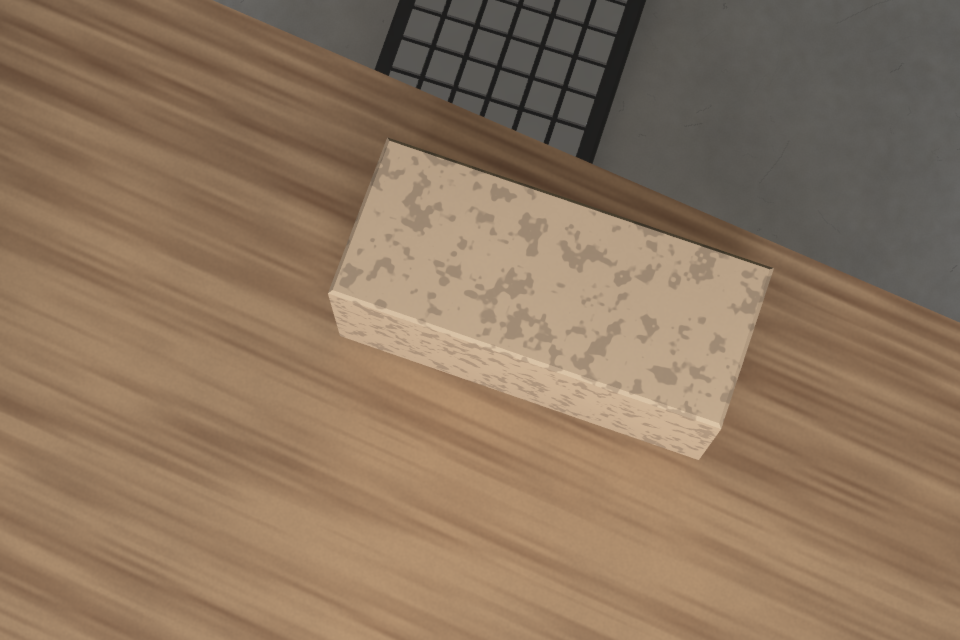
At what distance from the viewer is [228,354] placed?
0.44 meters

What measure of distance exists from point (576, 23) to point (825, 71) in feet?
0.47

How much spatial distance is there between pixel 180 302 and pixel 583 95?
65.8 cm

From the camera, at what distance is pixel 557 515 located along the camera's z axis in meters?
0.43

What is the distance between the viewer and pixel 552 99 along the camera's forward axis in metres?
1.07

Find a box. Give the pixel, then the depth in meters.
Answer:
(547, 299), 0.400 meters

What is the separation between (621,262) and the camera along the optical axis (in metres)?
0.40

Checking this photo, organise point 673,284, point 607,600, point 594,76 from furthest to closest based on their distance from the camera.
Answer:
1. point 594,76
2. point 607,600
3. point 673,284

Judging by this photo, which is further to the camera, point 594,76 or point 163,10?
point 594,76

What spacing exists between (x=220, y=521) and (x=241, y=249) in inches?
2.43

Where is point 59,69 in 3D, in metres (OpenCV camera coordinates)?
(-0.097, -0.058, 0.454)

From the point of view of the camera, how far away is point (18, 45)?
456mm

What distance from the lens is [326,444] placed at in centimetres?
43.5

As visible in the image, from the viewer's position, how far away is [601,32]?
42.72 inches

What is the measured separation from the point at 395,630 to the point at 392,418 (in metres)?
0.05

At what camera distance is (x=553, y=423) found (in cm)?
43.6

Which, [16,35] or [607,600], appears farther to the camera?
[16,35]

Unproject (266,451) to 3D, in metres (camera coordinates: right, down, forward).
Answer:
(-0.047, 0.029, 0.434)
